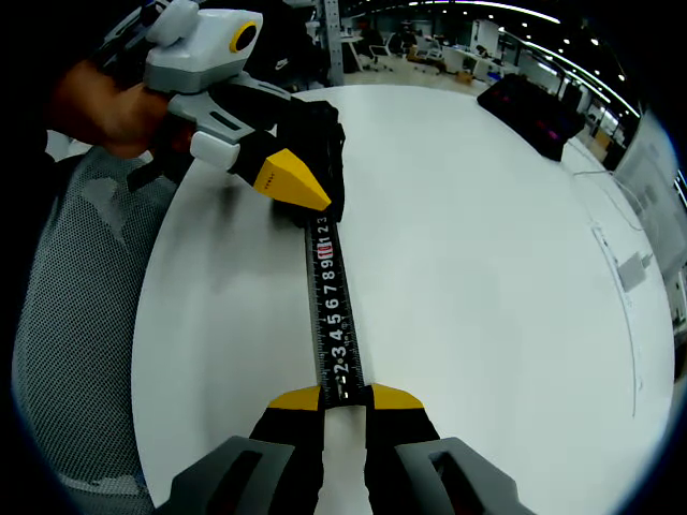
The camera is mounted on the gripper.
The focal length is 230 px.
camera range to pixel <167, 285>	17.1 cm
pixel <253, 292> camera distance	16.3 cm
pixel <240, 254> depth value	18.0 cm
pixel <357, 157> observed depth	23.0 cm
